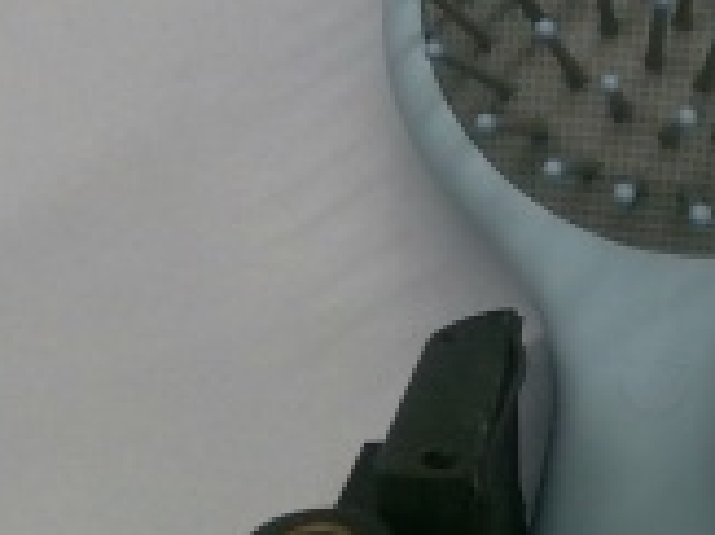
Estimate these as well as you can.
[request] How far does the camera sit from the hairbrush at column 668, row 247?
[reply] 8.6 cm
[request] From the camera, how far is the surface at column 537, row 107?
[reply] 8.9 cm
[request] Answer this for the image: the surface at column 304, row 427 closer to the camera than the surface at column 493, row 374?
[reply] no
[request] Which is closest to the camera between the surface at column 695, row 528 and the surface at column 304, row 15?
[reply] the surface at column 695, row 528
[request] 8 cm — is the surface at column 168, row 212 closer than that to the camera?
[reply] no
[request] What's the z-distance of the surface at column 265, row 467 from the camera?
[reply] 12.2 cm
